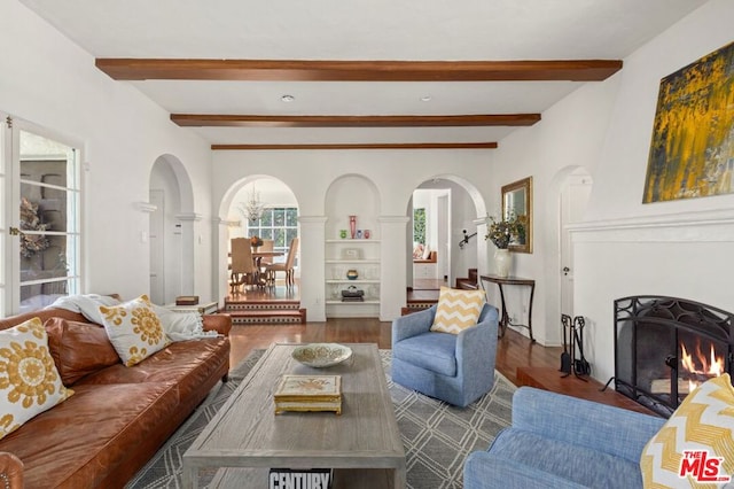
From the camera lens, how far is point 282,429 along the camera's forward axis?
158 centimetres

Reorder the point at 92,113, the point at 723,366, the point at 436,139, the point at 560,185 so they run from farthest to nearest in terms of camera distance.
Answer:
1. the point at 436,139
2. the point at 560,185
3. the point at 92,113
4. the point at 723,366

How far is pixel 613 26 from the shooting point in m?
2.59

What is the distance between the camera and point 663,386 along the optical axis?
2441mm

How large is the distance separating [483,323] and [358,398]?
56.6 inches

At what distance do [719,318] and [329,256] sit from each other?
4.89 meters

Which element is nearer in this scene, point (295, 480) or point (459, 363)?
point (295, 480)

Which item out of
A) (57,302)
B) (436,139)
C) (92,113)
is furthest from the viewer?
(436,139)

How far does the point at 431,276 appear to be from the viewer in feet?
31.6

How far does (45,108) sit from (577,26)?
12.7 feet

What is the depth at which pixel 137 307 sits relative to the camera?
8.87 ft

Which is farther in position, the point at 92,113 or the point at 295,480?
the point at 92,113

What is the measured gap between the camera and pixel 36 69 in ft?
8.13

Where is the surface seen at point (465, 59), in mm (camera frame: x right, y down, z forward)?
(835, -1576, 3064)

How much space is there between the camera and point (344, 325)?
5.50 metres

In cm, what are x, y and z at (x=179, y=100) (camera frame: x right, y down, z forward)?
(-206, -158, 395)

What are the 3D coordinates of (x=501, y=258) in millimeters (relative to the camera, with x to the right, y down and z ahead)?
(1848, 197, 4938)

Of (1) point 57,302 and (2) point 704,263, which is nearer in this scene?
(2) point 704,263

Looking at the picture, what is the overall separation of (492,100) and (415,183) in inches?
79.1

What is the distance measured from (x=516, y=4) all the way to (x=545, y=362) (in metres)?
3.32

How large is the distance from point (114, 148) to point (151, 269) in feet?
7.95

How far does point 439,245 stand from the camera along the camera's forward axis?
940 cm

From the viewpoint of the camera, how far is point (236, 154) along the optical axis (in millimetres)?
5773
